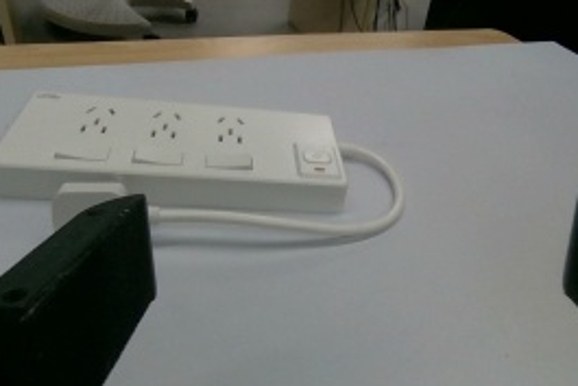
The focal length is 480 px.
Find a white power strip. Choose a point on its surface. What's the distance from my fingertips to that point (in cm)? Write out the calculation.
Where the fingertips would meet: pixel (350, 217), depth ≈ 11.4 cm
White power strip: pixel (195, 155), depth ≈ 30.3 cm
Forward = object depth - fingertip depth = 30.3 - 11.4 = 18.9 cm
Right of the fingertips ≈ -8.3 cm
Down from the fingertips ≈ -2.7 cm
Distance = √(forward² + right² + down²) = √(18.9² + (-8.3)² + (-2.7)²) = 20.8 cm
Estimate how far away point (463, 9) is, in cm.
147.2
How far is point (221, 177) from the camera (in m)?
0.29
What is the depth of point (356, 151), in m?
0.36
